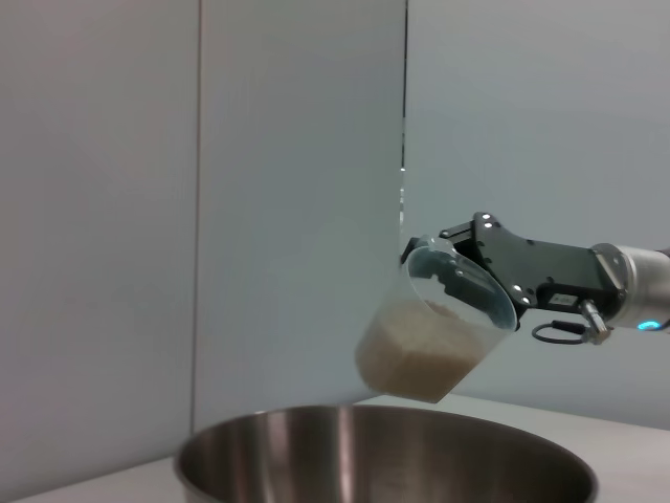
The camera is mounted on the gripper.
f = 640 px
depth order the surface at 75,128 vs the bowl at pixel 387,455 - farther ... the surface at 75,128
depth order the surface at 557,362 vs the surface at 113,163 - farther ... the surface at 557,362
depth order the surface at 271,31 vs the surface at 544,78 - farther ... the surface at 544,78
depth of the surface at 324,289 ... 31.6 in
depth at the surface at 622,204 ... 30.8 in
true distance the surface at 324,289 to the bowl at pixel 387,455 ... 15.2 in
